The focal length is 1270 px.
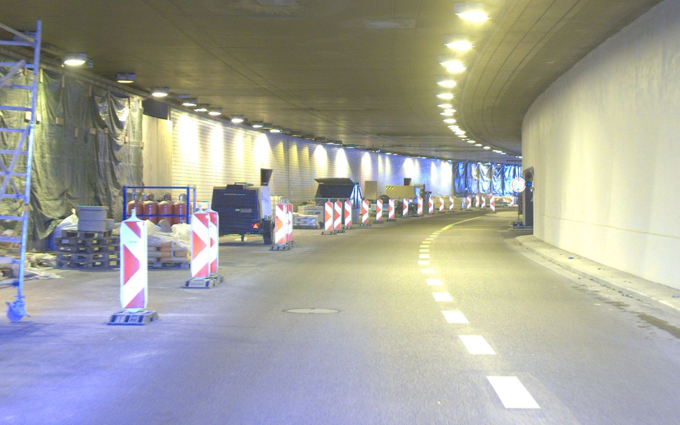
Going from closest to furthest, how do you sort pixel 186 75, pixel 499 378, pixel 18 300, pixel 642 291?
pixel 499 378, pixel 18 300, pixel 642 291, pixel 186 75

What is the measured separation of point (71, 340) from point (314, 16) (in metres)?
9.78

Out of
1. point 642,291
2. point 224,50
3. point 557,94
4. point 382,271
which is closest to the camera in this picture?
point 642,291

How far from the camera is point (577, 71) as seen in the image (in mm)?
30494

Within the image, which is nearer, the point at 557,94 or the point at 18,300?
the point at 18,300

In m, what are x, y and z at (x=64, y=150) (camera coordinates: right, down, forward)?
(-6.18, -1.39, 28.52)

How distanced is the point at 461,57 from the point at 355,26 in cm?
508

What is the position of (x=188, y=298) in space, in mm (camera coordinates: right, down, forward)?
(-2145, 1204, 17920)

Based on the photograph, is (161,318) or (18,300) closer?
(161,318)

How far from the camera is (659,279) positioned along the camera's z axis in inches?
796

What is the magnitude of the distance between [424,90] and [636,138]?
14527mm

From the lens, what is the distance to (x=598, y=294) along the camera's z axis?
19163 mm

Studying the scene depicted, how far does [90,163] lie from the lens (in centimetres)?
3067

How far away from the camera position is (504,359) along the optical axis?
11657mm

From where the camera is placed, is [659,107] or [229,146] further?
[229,146]

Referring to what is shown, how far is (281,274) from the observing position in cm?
2308

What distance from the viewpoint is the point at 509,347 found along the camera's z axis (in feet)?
41.5

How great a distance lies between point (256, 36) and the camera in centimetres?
2413

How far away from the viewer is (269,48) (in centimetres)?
2604

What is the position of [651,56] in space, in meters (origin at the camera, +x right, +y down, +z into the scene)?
(5.14, -2.56, 20.90)

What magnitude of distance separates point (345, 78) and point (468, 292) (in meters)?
14.5

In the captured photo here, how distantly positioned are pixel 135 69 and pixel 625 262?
13462mm

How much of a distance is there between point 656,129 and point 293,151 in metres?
42.6
